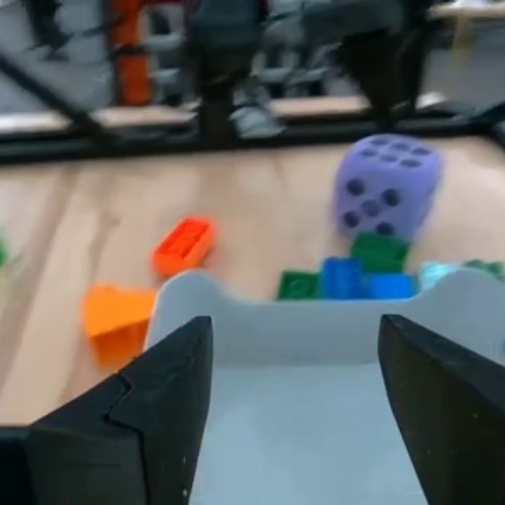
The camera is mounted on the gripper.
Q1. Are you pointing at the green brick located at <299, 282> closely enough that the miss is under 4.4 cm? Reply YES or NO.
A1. NO.

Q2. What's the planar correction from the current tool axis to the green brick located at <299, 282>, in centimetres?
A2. right 2.6, down 8.6

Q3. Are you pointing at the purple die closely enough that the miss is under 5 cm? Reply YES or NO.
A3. NO.

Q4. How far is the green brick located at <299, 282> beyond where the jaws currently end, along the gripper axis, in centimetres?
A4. 22.1

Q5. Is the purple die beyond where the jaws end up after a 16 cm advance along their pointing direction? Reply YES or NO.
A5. YES.

